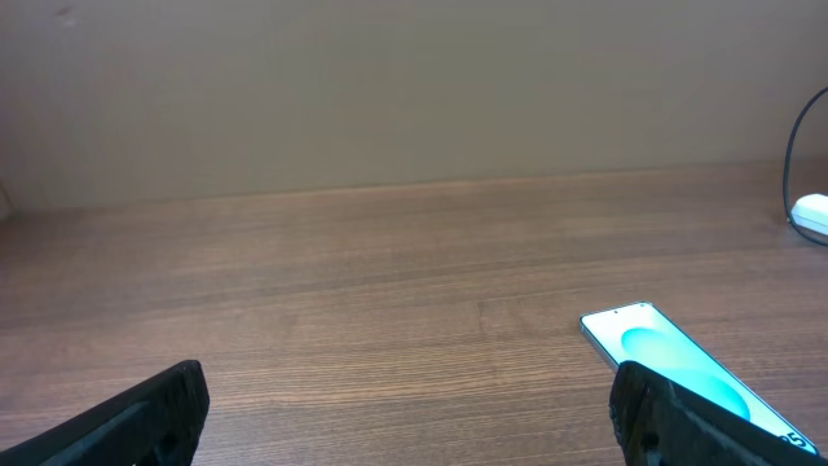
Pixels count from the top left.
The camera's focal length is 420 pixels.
the phone at (630, 332) camera distance (mm) ... 330
side shift to align with the phone at (630, 332) (mm) ... 172 to the right
